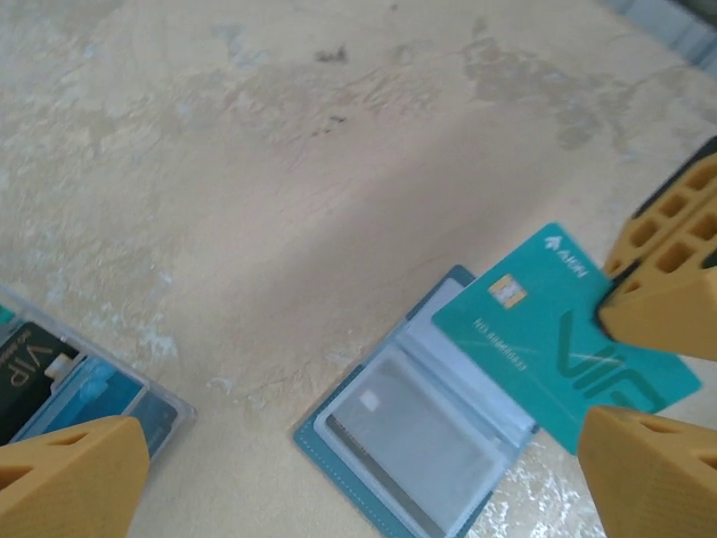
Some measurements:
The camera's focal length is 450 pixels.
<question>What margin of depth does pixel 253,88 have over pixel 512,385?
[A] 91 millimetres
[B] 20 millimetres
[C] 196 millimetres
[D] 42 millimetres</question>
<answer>C</answer>
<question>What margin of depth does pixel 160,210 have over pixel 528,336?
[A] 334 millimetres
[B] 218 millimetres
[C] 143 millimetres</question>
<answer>C</answer>
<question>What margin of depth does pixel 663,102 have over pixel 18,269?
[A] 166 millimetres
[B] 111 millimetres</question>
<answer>A</answer>
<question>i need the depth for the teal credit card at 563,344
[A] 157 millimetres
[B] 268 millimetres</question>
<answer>A</answer>
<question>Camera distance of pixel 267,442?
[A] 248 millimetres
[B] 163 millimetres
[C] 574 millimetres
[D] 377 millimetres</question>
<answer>A</answer>
